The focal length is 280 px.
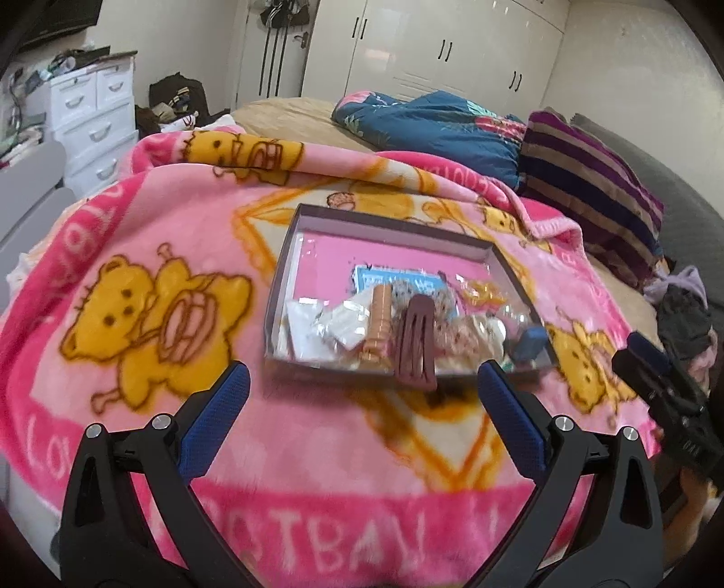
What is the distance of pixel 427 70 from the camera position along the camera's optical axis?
1.940m

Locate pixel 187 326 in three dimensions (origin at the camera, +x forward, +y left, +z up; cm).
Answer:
(22.2, 16.3, -3.6)

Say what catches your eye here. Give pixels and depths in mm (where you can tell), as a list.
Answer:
- tan comb clip (379, 322): 235 mm
- pink blanket (150, 253): 267 mm
- shallow grey box (389, 222): 377 mm
- maroon hair clip (415, 345): 227 mm
- blue card (398, 277)

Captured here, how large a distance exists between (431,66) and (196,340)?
2.802 m

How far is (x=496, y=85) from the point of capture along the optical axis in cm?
197.0

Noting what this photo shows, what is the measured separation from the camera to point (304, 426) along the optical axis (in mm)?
192

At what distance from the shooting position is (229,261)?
296mm

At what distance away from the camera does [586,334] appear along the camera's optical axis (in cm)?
35.6

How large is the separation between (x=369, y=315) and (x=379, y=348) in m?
0.040

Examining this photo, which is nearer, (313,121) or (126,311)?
(126,311)

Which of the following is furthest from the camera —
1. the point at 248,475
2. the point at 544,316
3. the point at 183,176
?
the point at 544,316

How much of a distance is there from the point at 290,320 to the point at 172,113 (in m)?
1.761

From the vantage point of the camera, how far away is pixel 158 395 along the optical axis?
0.170 m

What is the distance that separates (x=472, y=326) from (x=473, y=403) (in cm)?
7.8

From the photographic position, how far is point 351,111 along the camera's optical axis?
0.820 meters

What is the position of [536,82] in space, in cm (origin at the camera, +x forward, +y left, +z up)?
(185.5, -181.8, 214.3)

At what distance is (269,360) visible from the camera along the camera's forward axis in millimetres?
190
